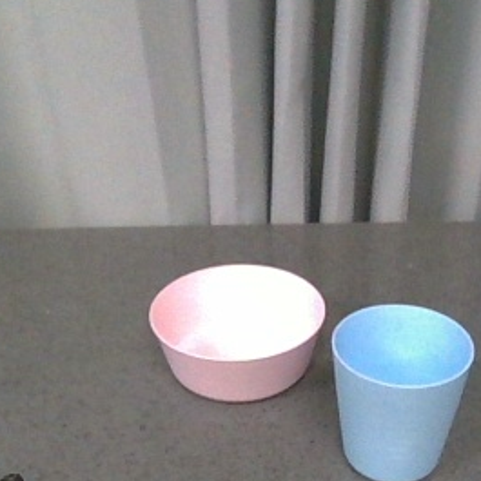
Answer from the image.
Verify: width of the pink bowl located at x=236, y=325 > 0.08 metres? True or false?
true
